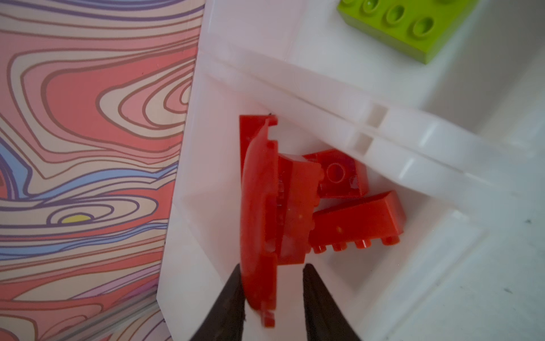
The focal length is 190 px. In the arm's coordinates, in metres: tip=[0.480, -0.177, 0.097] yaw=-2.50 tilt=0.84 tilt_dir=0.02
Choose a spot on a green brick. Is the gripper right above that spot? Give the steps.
Green brick: pixel (413, 25)
Spot straight below the gripper: (318, 246)
Offset right in the image ≈ 0.050 m
Offset up in the image ≈ 0.120 m
Image right, in the arm's axes = (cos(yaw), sin(yaw)) = (cos(-2.50), sin(-2.50)) = (-0.801, -0.598)
Image up, in the arm's axes = (-sin(yaw), cos(yaw)) = (0.598, -0.801)
Move = offset right · image right + offset up · image up = 0.050 · (-0.801, -0.598) + 0.120 · (0.598, -0.801) = (0.032, -0.126) m
Goal = tip + move = (0.480, -0.177) + (0.032, -0.126) = (0.512, -0.303) m
Length of the move = √(0.032² + (-0.126)²) = 0.130 m
Lined up (within 0.02 m)? 0.130 ≥ 0.02, so no
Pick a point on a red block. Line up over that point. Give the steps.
Red block: pixel (370, 218)
Spot straight below the gripper: (318, 246)
Offset right in the image ≈ 0.031 m
Offset up in the image ≈ 0.023 m
Image right, in the arm's axes = (cos(yaw), sin(yaw)) = (cos(-2.50), sin(-2.50)) = (-0.801, -0.598)
Image up, in the arm's axes = (-sin(yaw), cos(yaw)) = (0.598, -0.801)
Move = offset right · image right + offset up · image up = 0.031 · (-0.801, -0.598) + 0.023 · (0.598, -0.801) = (-0.011, -0.037) m
Goal = tip + move = (0.480, -0.177) + (-0.011, -0.037) = (0.469, -0.214) m
Length of the move = √((-0.011)² + (-0.037)²) = 0.039 m
Already lined up (within 0.02 m)? 0.039 ≥ 0.02, so no
